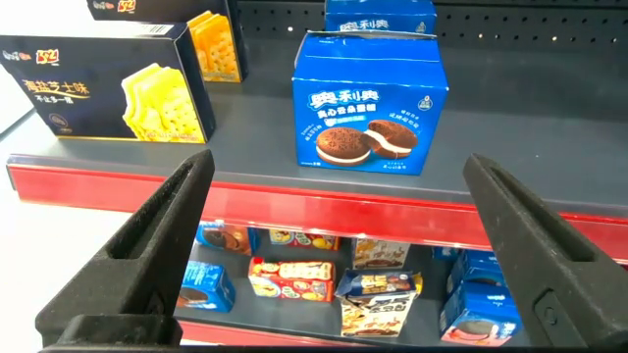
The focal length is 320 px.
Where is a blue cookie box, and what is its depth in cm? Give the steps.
Pixel: (351, 15)
Endpoints: (326, 14), (436, 17)
Apparent span = sqrt((436 - 326)^2 + (17 - 14)^2) = 110 px
True span: about 9.1 cm
Distance from the camera = focal length * true span / apparent span = 320 * 9.1 / 110 = 26.5 cm
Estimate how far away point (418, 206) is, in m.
0.25
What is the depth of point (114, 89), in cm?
25.7
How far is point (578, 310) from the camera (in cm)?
7.0
